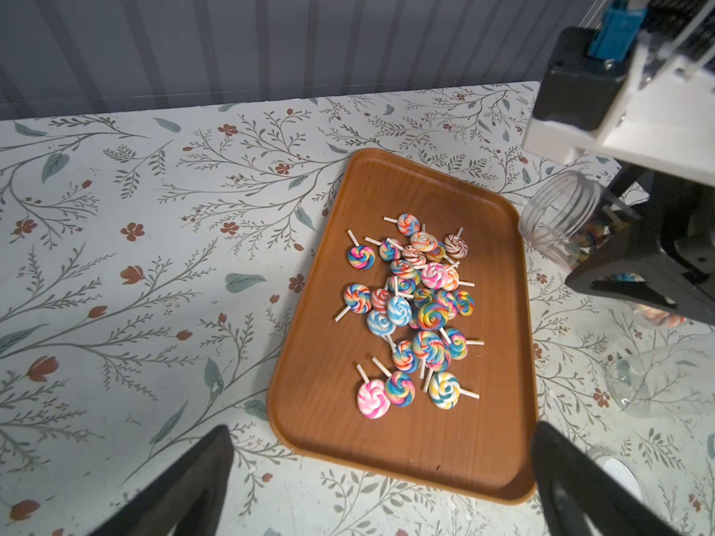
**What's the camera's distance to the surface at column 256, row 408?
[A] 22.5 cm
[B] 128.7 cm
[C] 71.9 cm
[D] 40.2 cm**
A

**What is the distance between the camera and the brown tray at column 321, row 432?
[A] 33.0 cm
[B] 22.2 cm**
B

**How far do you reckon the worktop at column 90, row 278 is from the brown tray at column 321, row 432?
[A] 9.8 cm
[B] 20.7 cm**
B

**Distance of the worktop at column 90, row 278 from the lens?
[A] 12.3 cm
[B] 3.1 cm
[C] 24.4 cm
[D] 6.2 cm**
C

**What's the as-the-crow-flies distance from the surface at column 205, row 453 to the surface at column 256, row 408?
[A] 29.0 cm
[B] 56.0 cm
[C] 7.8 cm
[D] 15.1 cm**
D

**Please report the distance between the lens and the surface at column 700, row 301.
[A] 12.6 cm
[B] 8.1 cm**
A

